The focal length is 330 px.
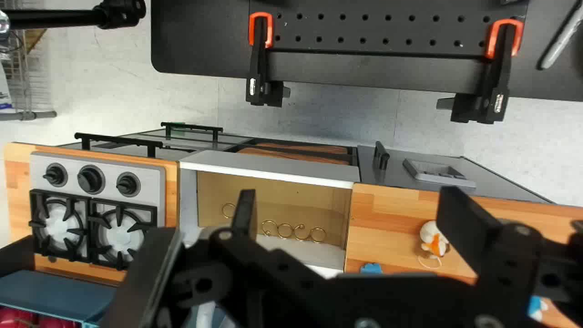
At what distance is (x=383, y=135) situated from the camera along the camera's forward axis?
1115 mm

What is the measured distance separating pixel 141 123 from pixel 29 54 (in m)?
0.54

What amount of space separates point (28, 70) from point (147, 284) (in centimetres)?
163.0

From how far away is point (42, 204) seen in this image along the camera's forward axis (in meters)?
0.69

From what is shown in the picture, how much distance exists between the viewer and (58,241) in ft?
2.31

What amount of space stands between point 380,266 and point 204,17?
488mm

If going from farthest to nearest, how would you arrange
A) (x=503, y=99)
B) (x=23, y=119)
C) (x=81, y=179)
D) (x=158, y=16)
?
(x=23, y=119), (x=81, y=179), (x=158, y=16), (x=503, y=99)

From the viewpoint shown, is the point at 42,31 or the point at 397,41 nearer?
the point at 397,41

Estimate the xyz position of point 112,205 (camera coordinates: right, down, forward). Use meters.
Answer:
(-0.351, 0.081, 0.659)

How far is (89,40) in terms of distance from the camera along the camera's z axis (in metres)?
1.27

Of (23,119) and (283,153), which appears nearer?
(283,153)

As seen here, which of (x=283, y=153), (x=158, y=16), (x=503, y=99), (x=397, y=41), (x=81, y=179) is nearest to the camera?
(x=503, y=99)

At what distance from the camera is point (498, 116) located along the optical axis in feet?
1.20

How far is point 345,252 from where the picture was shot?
636mm

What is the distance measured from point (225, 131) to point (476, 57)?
957 millimetres

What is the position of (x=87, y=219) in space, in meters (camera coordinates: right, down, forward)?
(-0.412, 0.112, 0.675)

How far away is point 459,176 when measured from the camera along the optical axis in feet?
2.11

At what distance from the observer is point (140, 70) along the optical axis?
4.112 ft

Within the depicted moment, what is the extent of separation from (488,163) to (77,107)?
1525 mm

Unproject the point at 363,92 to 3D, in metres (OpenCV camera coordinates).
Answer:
(0.238, -0.237, 1.102)

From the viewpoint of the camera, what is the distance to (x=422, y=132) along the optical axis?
1087 millimetres

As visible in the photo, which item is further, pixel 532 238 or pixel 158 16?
pixel 158 16

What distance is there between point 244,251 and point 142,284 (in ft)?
0.10
